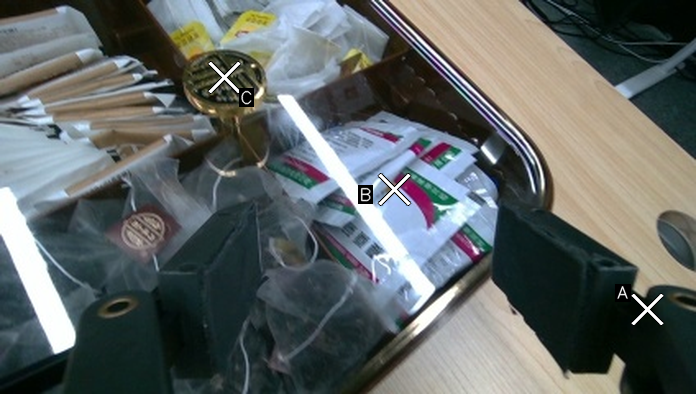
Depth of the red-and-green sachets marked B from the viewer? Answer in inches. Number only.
7

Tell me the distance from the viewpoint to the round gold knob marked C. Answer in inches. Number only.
6

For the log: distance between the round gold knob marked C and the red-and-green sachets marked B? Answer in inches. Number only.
4

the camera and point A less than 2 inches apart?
no

